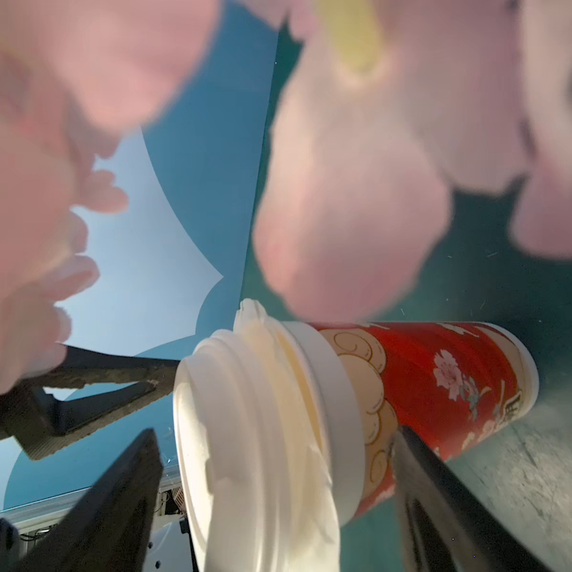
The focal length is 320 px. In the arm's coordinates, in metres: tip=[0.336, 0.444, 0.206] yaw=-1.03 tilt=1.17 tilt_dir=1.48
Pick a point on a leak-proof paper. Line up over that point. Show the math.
Leak-proof paper: at (288, 366)
Where the gripper would land: (303, 451)
Error right in the image ≈ -0.009 m
Error up in the image ≈ 0.024 m
Image right, in the arm's axes = (cos(yaw), sin(yaw)) = (cos(-1.03), sin(-1.03)) = (0.515, -0.857)
Image up, in the arm's axes = (-sin(yaw), cos(yaw)) = (0.857, 0.515)
Move = error right × image right + error up × image up = -0.009 × (0.515, -0.857) + 0.024 × (0.857, 0.515) = (0.016, 0.020) m
Goal = tip + move = (0.336, 0.444) + (0.016, 0.020) = (0.352, 0.464) m
Length of the move = √(0.016² + 0.020²) = 0.026 m
Already lined up (within 0.02 m)? 0.026 ≥ 0.02, so no
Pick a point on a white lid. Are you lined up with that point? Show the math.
White lid: at (220, 444)
Where the gripper would land: (303, 451)
Error right in the image ≈ -0.010 m
Error up in the image ≈ 0.003 m
Image right, in the arm's axes = (cos(yaw), sin(yaw)) = (cos(-1.03), sin(-1.03)) = (0.515, -0.857)
Image up, in the arm's axes = (-sin(yaw), cos(yaw)) = (0.857, 0.515)
Move = error right × image right + error up × image up = -0.010 × (0.515, -0.857) + 0.003 × (0.857, 0.515) = (-0.003, 0.010) m
Goal = tip + move = (0.336, 0.444) + (-0.003, 0.010) = (0.333, 0.454) m
Length of the move = √((-0.003)² + 0.010²) = 0.010 m
Lined up (within 0.02 m)? 0.010 < 0.02, so yes
